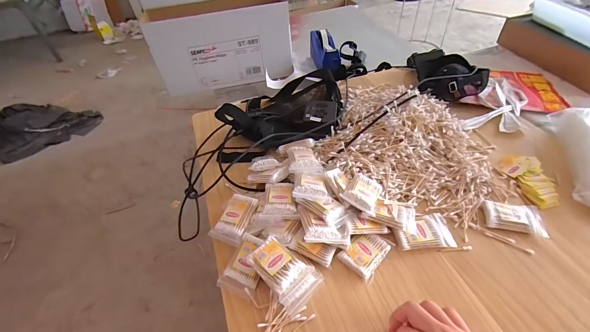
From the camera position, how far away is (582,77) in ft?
2.430

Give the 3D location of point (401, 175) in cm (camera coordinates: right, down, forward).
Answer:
(21.4, 1.9, 57.6)

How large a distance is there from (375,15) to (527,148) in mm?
1899

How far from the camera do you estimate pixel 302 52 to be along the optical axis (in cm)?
110.3

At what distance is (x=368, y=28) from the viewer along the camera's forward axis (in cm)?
114.5

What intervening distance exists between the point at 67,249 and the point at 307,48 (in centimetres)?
123.9

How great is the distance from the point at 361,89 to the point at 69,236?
1.281m

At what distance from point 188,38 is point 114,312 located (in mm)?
916

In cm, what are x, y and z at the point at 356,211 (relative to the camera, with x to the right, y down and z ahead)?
(10.7, 7.9, 50.0)

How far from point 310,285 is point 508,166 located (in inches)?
18.91

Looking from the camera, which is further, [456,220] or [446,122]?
[446,122]

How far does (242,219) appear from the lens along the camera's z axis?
501 millimetres

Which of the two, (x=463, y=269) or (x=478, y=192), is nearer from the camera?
(x=463, y=269)

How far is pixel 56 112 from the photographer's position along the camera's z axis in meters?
1.705

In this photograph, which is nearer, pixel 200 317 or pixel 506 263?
pixel 506 263

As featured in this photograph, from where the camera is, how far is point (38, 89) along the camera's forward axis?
6.032 ft

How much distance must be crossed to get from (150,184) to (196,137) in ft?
2.422

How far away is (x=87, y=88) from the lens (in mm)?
1855

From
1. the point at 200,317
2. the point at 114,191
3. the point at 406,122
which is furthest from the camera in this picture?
the point at 114,191

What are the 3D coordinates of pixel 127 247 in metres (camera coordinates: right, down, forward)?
(-0.655, 0.318, 1.123)

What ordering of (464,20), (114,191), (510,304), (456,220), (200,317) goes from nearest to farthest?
1. (510,304)
2. (456,220)
3. (200,317)
4. (114,191)
5. (464,20)

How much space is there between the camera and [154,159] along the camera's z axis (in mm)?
1406

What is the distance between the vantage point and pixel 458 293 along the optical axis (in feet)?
1.435
